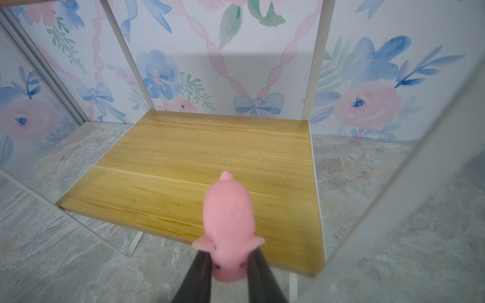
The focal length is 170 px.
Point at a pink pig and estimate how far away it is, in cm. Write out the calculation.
Location: (229, 240)
Edges: (203, 214), (259, 246)
Span in the image = sqrt((259 - 203)**2 + (246 - 214)**2) = 64 px
True span ~ 3.1 cm
Depth = focal length * true span / span in the image = 170 * 3.1 / 64 = 8.2 cm
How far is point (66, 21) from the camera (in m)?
0.459
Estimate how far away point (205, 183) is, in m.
0.200
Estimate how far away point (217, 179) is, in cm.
20.2
